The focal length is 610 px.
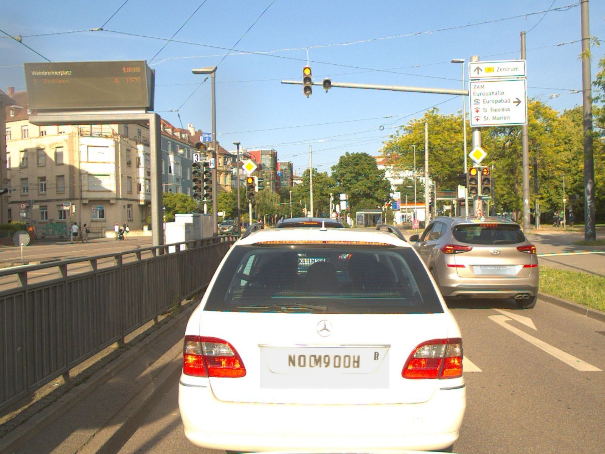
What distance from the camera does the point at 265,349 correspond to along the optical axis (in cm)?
329

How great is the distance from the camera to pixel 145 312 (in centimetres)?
732

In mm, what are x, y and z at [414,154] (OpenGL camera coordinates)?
(11749, 7257, -63539)

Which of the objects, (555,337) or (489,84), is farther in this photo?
(489,84)

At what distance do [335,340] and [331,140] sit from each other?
182ft

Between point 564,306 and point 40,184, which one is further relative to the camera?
point 40,184

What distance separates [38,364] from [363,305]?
100 inches

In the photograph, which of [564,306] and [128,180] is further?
[128,180]

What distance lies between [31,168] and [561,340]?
261 feet

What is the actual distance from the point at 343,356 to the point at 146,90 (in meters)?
5.96

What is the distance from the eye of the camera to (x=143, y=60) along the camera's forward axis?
8168 millimetres

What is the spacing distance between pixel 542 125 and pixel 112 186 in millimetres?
50285

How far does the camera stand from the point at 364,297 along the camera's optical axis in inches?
131

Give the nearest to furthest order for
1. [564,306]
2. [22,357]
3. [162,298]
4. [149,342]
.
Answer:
[22,357]
[149,342]
[162,298]
[564,306]

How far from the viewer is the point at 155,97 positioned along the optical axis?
8854mm

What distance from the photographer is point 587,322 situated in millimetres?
9536

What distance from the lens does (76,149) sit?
244ft

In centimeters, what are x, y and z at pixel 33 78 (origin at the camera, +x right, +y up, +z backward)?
(-368, 194, -850)

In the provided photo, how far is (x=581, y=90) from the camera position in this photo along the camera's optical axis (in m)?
29.1

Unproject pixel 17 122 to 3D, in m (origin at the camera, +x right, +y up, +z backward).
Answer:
(-36.23, 12.73, -79.18)

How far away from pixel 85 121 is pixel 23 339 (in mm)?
4869

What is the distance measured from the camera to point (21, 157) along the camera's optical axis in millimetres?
78705

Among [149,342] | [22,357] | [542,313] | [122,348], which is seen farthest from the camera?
[542,313]
